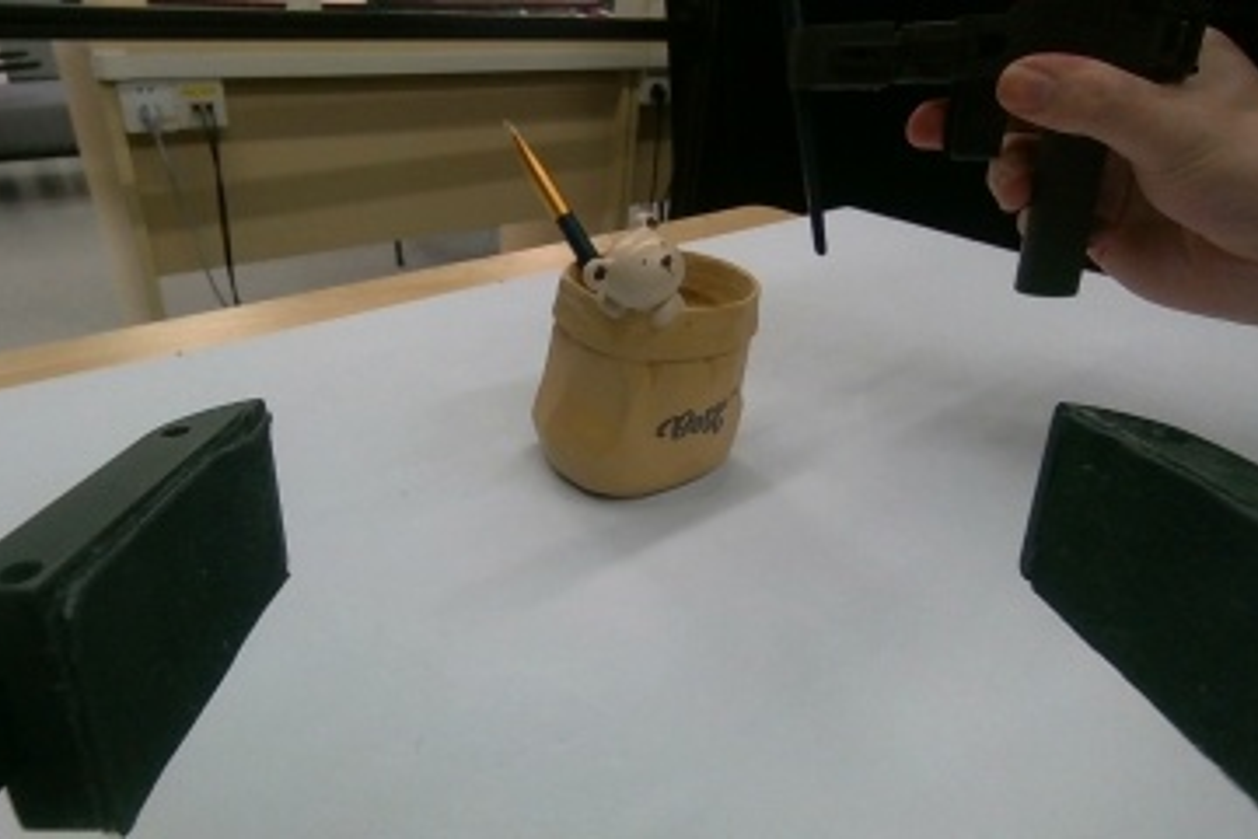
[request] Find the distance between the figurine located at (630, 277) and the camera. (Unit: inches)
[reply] 9.7 inches.
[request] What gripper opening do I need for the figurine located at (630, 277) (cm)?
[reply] 3.2 centimetres.
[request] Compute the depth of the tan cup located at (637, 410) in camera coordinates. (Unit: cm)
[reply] 27.4 centimetres.
